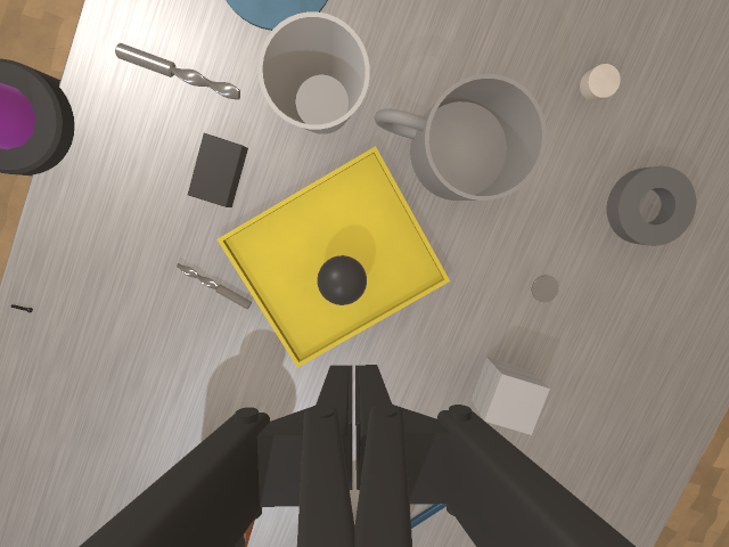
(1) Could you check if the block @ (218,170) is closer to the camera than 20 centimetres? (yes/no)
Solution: No
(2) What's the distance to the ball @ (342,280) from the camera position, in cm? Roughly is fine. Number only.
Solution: 38
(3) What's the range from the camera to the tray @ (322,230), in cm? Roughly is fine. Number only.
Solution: 41
